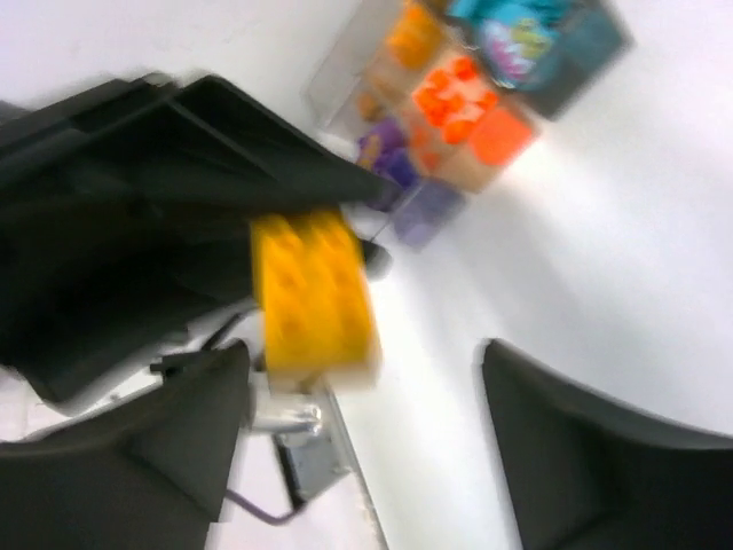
What is the distance between the camera and the yellow lego seen at column 309, row 280? I need it in cm. Answer in JSON. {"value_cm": 13.4}
Quick one: is the yellow lego seen at column 309, row 280 under 1.9 centimetres wide? Answer in JSON. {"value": false}
